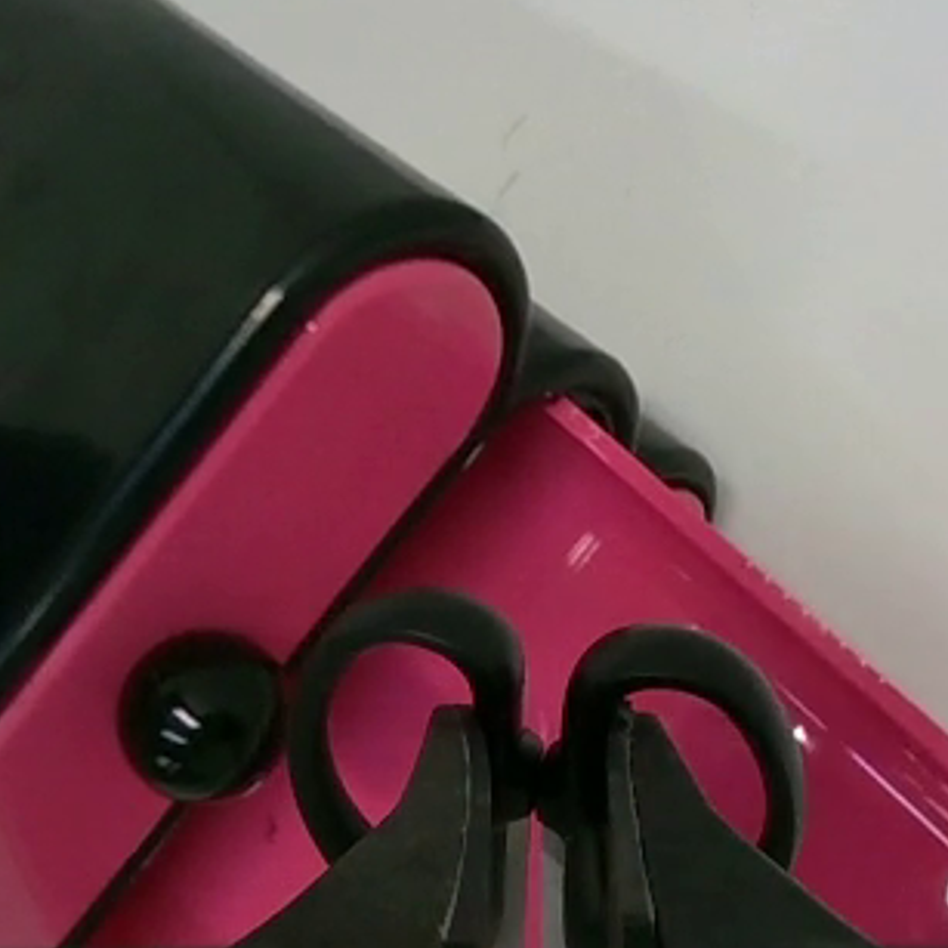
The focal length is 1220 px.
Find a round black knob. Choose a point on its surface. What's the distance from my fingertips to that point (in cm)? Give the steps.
Where the fingertips would meet: pixel (555, 748), depth ≈ 14.9 cm
Round black knob: pixel (202, 696), depth ≈ 20.5 cm
Forward = object depth - fingertip depth = 20.5 - 14.9 = 5.6 cm
Right of the fingertips ≈ -6.1 cm
Down from the fingertips ≈ 0.0 cm
Straight-line distance = sqrt(forward^2 + right^2 + down^2) = sqrt(5.6^2 + (-6.1)^2 + 0.0^2) = 8.3 cm
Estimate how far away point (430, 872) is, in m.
0.095
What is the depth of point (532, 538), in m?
0.259
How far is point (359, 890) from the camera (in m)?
0.092
